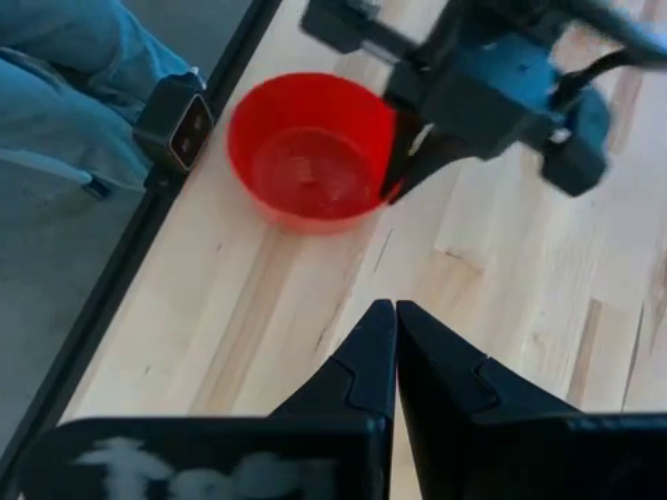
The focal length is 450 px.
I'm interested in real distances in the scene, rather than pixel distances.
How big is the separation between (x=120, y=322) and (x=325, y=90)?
0.210 m

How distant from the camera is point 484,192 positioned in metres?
0.352

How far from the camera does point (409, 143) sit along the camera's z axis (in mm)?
264

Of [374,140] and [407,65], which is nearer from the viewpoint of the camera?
[407,65]

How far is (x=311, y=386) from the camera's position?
0.066 meters

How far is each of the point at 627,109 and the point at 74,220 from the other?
3.545 feet

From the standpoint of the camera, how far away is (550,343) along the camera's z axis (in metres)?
0.329

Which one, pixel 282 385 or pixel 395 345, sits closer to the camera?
pixel 395 345

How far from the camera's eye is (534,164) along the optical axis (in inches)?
14.22

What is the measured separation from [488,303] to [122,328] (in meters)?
0.256

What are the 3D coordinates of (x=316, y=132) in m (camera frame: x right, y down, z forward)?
(-0.013, -0.089, 0.345)

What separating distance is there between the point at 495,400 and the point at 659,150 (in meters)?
0.425

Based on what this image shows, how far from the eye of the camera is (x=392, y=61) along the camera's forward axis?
0.244 meters

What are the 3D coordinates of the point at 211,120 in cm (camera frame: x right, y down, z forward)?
(-8.6, -9.2, 32.6)

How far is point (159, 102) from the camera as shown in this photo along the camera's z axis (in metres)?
0.286

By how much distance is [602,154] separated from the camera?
0.786ft

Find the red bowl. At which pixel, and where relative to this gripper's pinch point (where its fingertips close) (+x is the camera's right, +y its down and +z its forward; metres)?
[316,146], offset (-0.030, -0.096, 0.235)

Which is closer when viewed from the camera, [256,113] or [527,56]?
[527,56]
